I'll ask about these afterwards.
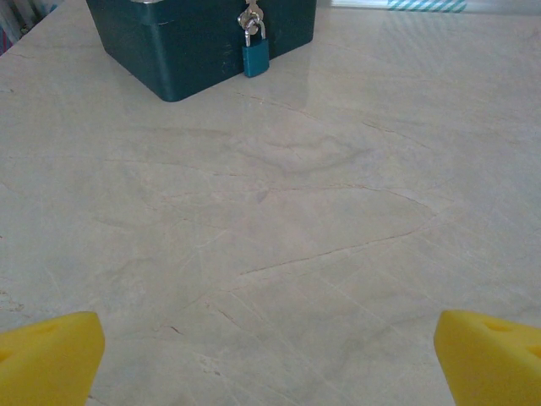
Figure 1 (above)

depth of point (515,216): 7.6 inches.
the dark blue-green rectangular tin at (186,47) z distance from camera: 9.4 inches.
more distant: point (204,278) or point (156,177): Point (156,177).
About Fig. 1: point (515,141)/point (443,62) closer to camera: Point (515,141).
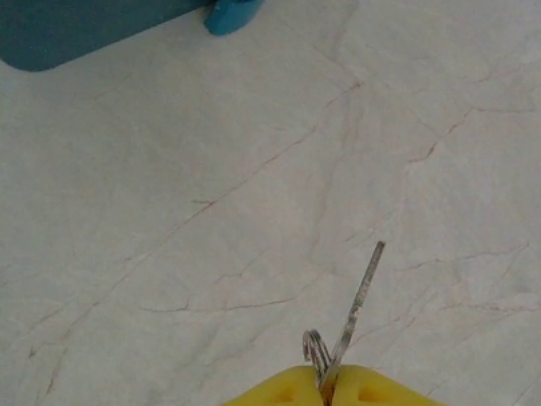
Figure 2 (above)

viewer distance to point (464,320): 10.2 inches.
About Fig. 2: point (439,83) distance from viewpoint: 10.9 inches.
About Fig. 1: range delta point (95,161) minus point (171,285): 2.2 inches.
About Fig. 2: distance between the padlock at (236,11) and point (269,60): 1.2 inches.
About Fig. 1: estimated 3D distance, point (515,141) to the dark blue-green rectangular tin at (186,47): 9.7 inches.
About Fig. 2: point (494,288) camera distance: 10.8 inches.
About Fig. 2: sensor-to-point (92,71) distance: 7.5 inches.
